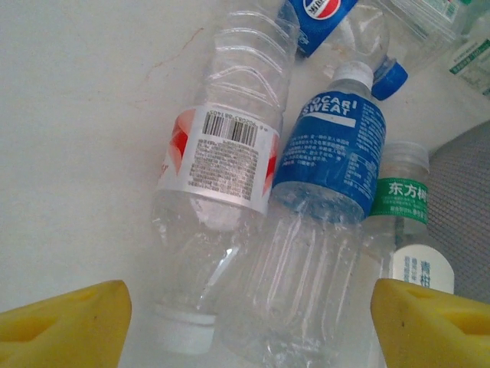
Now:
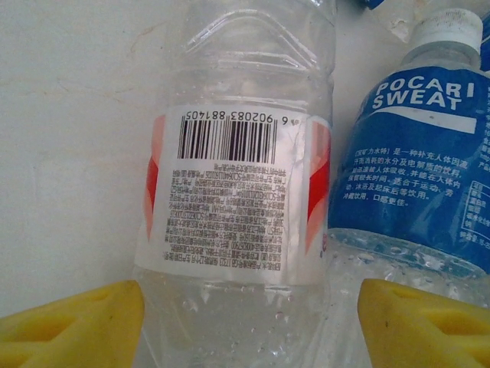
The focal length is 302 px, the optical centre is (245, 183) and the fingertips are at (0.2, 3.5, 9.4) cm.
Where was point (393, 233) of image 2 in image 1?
[307, 180]
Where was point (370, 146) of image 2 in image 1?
[299, 135]
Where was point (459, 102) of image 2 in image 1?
[348, 111]
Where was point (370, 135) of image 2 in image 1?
[299, 129]
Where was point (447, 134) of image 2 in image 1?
[339, 127]
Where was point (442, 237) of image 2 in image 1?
[334, 182]
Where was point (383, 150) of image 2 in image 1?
[305, 136]
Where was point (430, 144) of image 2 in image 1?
[330, 132]
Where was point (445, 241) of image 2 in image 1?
[335, 185]
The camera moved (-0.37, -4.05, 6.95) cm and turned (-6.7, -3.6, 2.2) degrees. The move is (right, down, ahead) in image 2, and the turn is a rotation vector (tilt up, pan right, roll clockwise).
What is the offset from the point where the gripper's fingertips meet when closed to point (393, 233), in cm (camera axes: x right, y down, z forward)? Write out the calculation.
In image 1: (307, 180)
Lens distortion: small
Corrected for the turn = (307, 180) rotated by (6.7, 3.6, -2.2) degrees = (327, 141)
Shift in y = 141 - 233 = -92 px
Pixels from centre = 141 - 183 = -42 px
Depth = (focal length * move down - pixels from centre * move ahead) / shift = (302 * (-4.05) - (-42) * 6.95) / (-92) = (-1223.1 - (-291.9)) / (-92) = -931.2 / (-92) = 10.1 cm
Right of the camera = (x - centre x) * depth / focal length = (393 - 245) * 10.1 / 302 = 4.9 cm
Down from the camera = (y - centre y) * depth / focal length = (233 - 183) * 10.1 / 302 = 1.7 cm
From the fingertips = (right, down, depth) - fingertips = (4.9, 1.7, 10.1) - (0.2, 3.5, 9.4) = (4.7, -1.8, 0.7) cm
Between the fingers? maybe
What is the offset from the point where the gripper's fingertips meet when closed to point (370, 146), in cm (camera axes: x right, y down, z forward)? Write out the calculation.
In image 1: (299, 135)
Lens distortion: small
Corrected for the turn = (299, 135) rotated by (6.7, 3.6, -2.2) degrees = (318, 94)
Shift in x = 318 - 370 = -52 px
Pixels from centre = 318 - 245 = 73 px
Depth = (focal length * move right - pixels from centre * move ahead) / shift = (302 * (-0.37) - 73 * 6.95) / (-52) = (-111.74 - 507.35) / (-52) = -619.09 / (-52) = 11.9 cm
Right of the camera = (x - centre x) * depth / focal length = (370 - 245) * 11.9 / 302 = 4.9 cm
Down from the camera = (y - centre y) * depth / focal length = (146 - 183) * 11.9 / 302 = -1.5 cm
From the fingertips = (right, down, depth) - fingertips = (4.9, -1.5, 11.9) - (0.2, 3.5, 9.4) = (4.7, -5.0, 2.5) cm
Between the fingers? no
